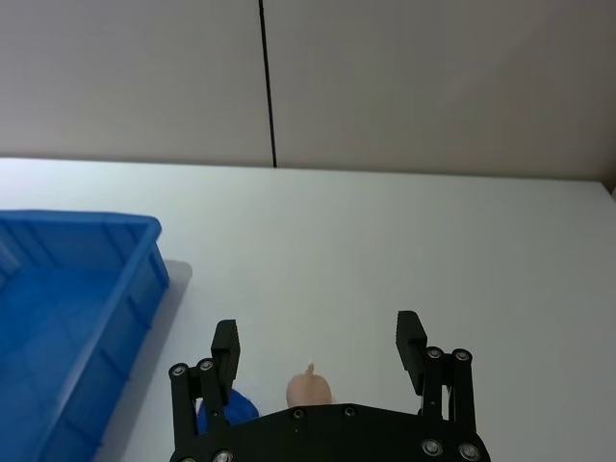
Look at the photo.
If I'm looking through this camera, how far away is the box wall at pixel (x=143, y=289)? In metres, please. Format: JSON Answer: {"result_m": 0.320}
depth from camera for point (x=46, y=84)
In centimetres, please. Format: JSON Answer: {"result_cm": 45.9}
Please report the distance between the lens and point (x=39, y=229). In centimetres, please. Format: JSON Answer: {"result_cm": 34.4}
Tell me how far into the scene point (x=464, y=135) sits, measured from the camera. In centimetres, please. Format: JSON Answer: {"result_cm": 45.1}
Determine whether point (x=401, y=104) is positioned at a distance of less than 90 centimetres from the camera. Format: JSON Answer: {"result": true}
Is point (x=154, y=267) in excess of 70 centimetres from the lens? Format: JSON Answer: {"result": false}
